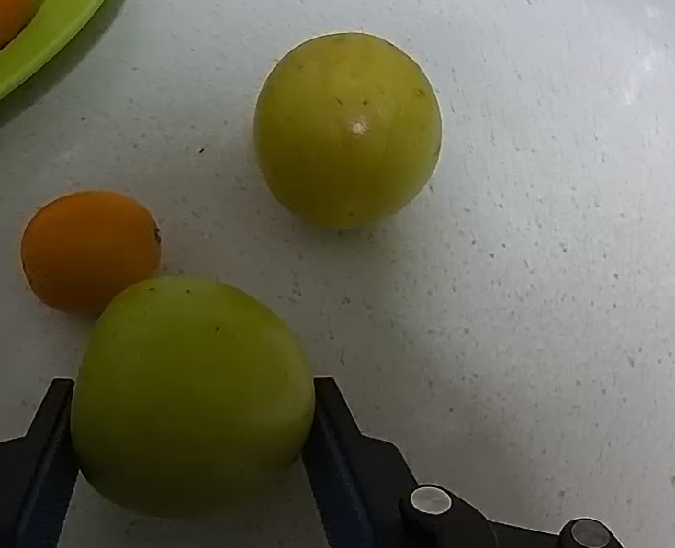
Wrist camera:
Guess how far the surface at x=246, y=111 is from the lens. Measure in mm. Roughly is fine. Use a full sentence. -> Judging by eye, the surface at x=246, y=111 is 181 mm from the camera.
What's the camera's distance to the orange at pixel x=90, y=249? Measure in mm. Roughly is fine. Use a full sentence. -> From the viewpoint of this photo, the orange at pixel x=90, y=249 is 123 mm away.
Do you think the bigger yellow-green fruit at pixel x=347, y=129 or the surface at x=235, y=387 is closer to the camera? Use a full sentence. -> Between the bigger yellow-green fruit at pixel x=347, y=129 and the surface at x=235, y=387, the one more in the foreground is the surface at x=235, y=387.
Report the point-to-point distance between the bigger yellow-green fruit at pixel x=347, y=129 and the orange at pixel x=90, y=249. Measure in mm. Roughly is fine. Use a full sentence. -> Measured in 3D, the distance from the bigger yellow-green fruit at pixel x=347, y=129 to the orange at pixel x=90, y=249 is 66 mm.
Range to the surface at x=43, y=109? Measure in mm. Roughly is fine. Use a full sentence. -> Relative to the camera, the surface at x=43, y=109 sits at a depth of 176 mm.
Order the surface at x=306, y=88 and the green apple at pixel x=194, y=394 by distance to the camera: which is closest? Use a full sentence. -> Out of the surface at x=306, y=88 and the green apple at pixel x=194, y=394, closest to the camera is the green apple at pixel x=194, y=394.
